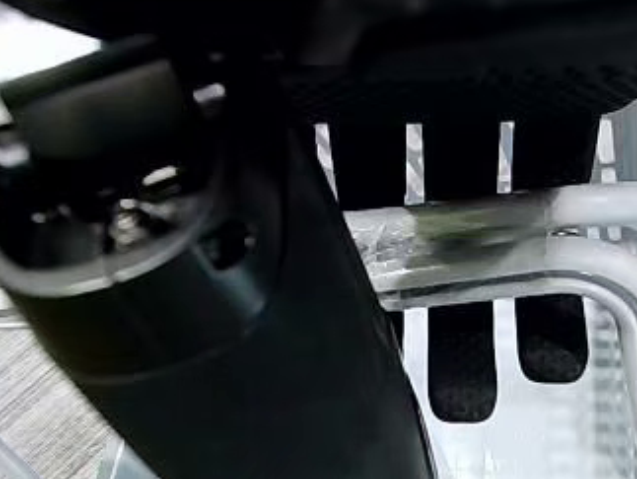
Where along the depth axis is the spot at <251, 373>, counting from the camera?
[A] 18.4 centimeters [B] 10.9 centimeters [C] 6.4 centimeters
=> [C]
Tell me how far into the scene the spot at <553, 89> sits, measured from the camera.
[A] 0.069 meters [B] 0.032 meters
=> [A]
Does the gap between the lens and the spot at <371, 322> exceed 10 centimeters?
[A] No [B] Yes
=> [A]
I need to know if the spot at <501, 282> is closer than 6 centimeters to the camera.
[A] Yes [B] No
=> [B]
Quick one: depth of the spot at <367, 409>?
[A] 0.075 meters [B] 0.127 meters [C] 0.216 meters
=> [A]
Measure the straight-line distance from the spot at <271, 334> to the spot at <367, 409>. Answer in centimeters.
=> 2.0 centimeters
